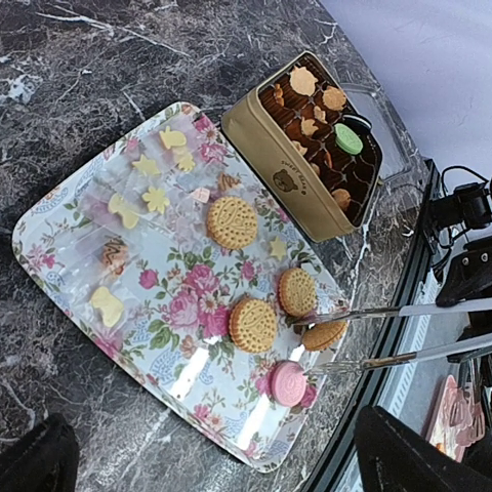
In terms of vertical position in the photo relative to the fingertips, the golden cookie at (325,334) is further up.
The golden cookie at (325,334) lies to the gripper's right.
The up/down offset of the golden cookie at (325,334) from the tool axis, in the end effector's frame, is 4.6 inches down.
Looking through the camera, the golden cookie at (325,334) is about 12.5 inches away.
